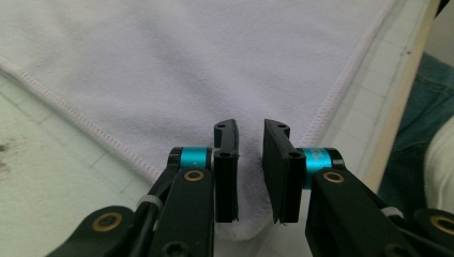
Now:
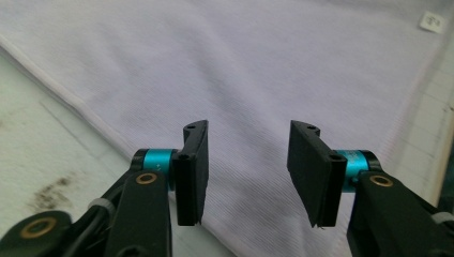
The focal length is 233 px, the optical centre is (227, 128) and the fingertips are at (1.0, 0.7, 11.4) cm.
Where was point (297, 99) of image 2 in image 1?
[247, 51]
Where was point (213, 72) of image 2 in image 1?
[161, 30]
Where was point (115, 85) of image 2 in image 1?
[56, 50]
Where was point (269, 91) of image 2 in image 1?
[219, 45]
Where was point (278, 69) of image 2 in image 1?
[230, 23]
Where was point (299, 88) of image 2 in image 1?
[251, 40]
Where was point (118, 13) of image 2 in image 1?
out of view
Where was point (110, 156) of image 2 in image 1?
[52, 120]
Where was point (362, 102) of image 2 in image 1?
[315, 50]
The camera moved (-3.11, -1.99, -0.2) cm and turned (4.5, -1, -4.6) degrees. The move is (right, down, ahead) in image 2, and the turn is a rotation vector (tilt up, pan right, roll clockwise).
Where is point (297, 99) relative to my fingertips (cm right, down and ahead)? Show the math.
In image 1: (247, 51)
Lens distortion: small
Without the rotation = (247, 51) rotated by (-4.5, 1, 4.6) degrees = (256, 73)
Disparity in x = 256 − 297 = -41 px
Pixels from centre = 256 − 227 = 29 px
Depth = (focal length × move right − pixels from centre × move ahead) ÷ disparity = (233 × (-3.11) − 29 × (-0.2)) ÷ (-41) = (-724.63 − (-5.8)) ÷ (-41) = -718.83 ÷ (-41) = 17.5 cm
Right of the camera = (x − centre x) × depth ÷ focal length = (297 − 227) × 17.5 ÷ 233 = 5.3 cm
Down from the camera = (y − centre y) × depth ÷ focal length = (99 − 128) × 17.5 ÷ 233 = -2.2 cm
Offset = (right, down, depth) − fingertips = (5.3, -2.2, 17.5) − (1.0, 0.7, 11.4) = (4.3, -2.9, 6.1) cm
Would the fingertips close on that exact spot? no
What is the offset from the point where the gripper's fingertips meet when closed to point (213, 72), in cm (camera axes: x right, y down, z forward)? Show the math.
In image 1: (161, 30)
Lens distortion: small
Without the rotation = (161, 30) rotated by (-4.5, 1, 4.6) degrees = (174, 47)
Disparity in x = 174 − 213 = -39 px
Pixels from centre = 174 − 227 = -53 px
Depth = (focal length × move right − pixels from centre × move ahead) ÷ disparity = (233 × (-3.11) − (-53) × (-0.2)) ÷ (-39) = (-724.63 − 10.6) ÷ (-39) = -735.23 ÷ (-39) = 18.9 cm
Right of the camera = (x − centre x) × depth ÷ focal length = (213 − 227) × 18.9 ÷ 233 = -1.1 cm
Down from the camera = (y − centre y) × depth ÷ focal length = (72 − 128) × 18.9 ÷ 233 = -4.5 cm
Offset = (right, down, depth) − fingertips = (-1.1, -4.5, 18.9) − (1.0, 0.7, 11.4) = (-2.1, -5.2, 7.5) cm
Would the fingertips close on that exact spot? no
